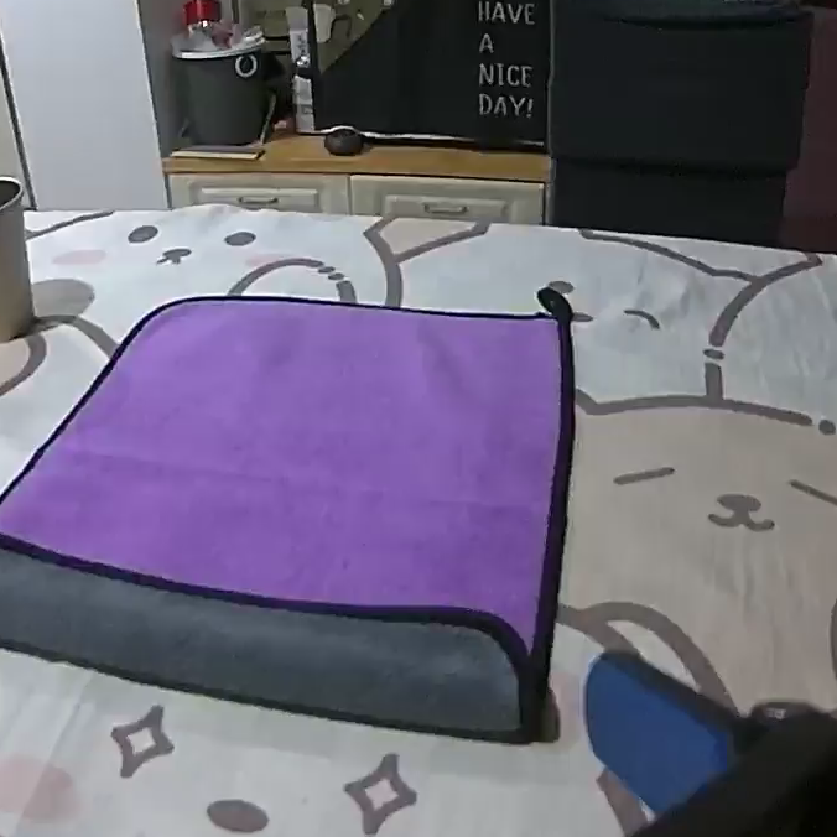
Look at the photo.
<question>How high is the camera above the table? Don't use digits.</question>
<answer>Three hundred nineteen millimetres</answer>
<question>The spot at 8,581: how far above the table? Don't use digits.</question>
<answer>Eighteen millimetres</answer>
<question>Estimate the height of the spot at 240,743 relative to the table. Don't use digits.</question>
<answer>Zero millimetres</answer>
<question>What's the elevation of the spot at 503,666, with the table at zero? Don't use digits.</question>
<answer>Twenty millimetres</answer>
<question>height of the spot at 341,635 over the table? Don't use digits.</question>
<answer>Fifteen millimetres</answer>
